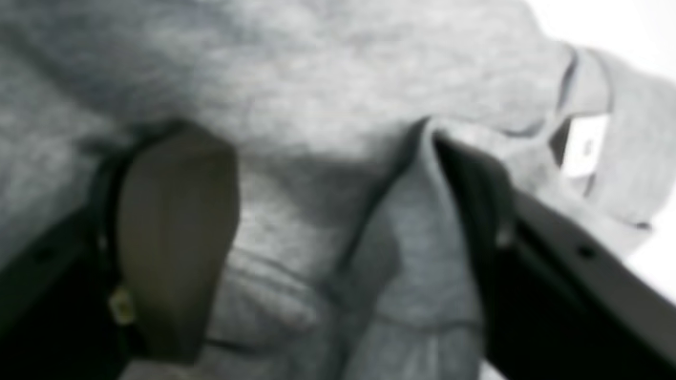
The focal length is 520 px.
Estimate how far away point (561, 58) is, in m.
0.12
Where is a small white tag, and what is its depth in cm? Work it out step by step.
Pixel: (585, 136)
Endpoints: (576, 176), (590, 117)
Apparent span = √((590 − 576)² + (176 − 117)²) = 61 px
Real span ≈ 1.4 cm
Distance from the camera = focal length × real span ÷ apparent span = 520 × 1.4 ÷ 61 = 11.9 cm
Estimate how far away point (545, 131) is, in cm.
11.7
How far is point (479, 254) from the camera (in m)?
0.08
